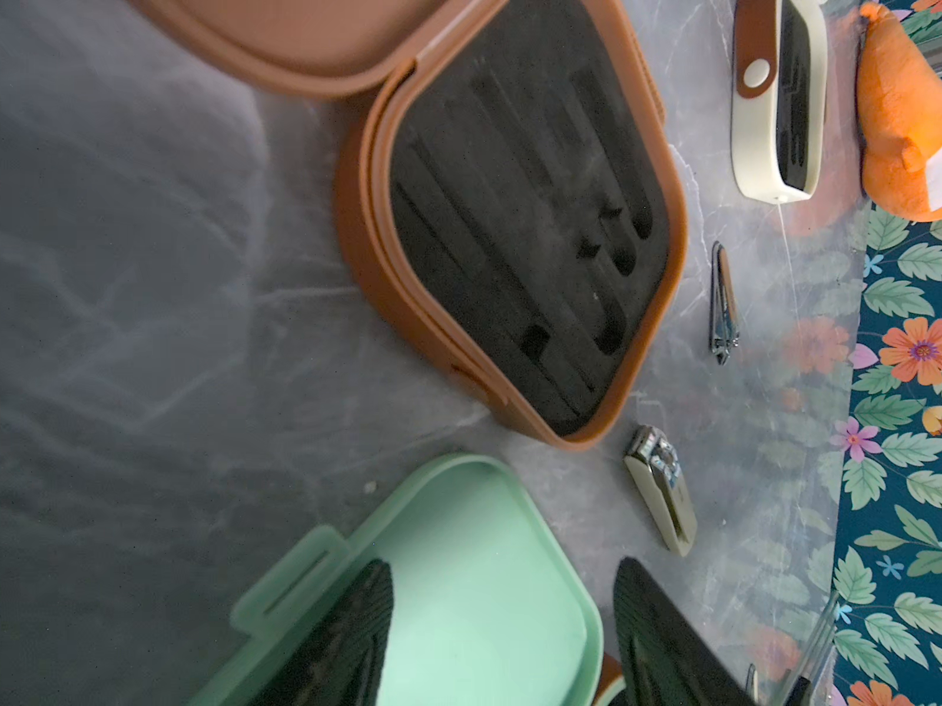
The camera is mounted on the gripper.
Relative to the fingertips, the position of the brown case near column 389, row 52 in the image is higher.
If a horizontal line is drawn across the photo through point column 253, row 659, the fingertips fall above it.
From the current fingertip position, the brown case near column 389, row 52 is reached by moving 2.2 cm to the left, 10.2 cm up and 2.5 cm forward.
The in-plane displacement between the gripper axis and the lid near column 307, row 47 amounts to 3.3 cm to the left and 10.1 cm up.
